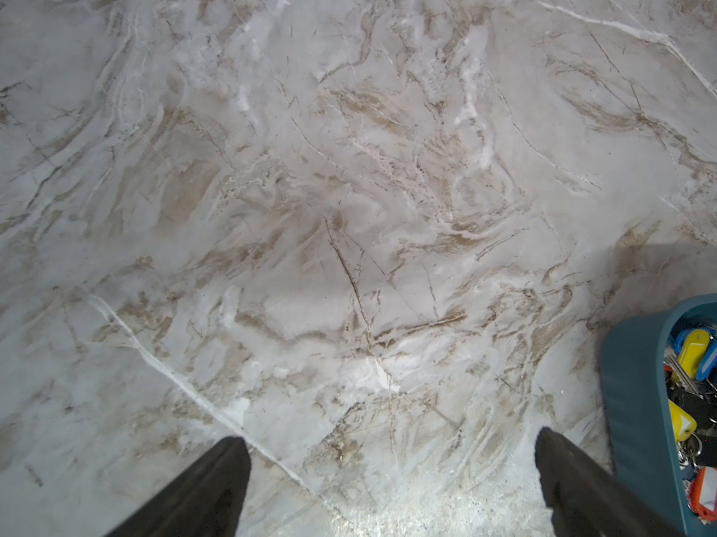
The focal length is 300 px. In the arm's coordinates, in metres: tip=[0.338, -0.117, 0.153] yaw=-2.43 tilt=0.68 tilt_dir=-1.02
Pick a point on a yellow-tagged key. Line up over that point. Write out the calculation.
Yellow-tagged key: pixel (697, 340)
Where the gripper would land: (369, 388)
Offset right in the picture ≈ 0.271 m
Offset up in the picture ≈ 0.034 m
Picture right, in the arm's axes = (cos(yaw), sin(yaw)) = (cos(-2.43), sin(-2.43)) = (-0.757, -0.653)
Picture up, in the arm's axes = (-sin(yaw), cos(yaw)) = (0.653, -0.757)
Move = offset right · picture right + offset up · picture up = 0.271 · (-0.757, -0.653) + 0.034 · (0.653, -0.757) = (-0.183, -0.203) m
New position = tip + move = (0.338, -0.117) + (-0.183, -0.203) = (0.155, -0.320) m
Length of the move = √((-0.183)² + (-0.203)²) = 0.273 m
Lined up already (within 0.02 m)? 0.273 ≥ 0.02, so no
